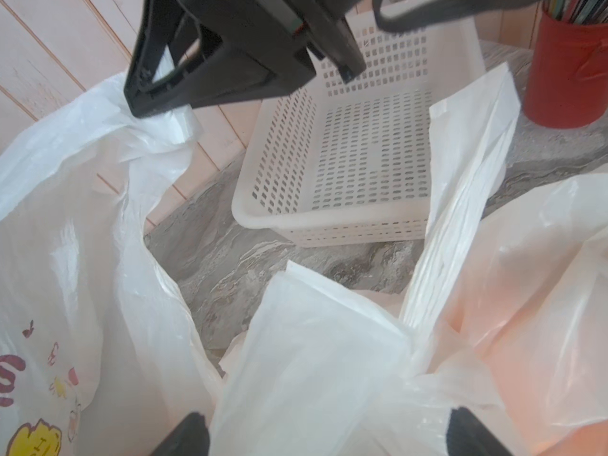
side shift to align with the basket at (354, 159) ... 3.6cm right
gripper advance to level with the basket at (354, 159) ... 39.1cm
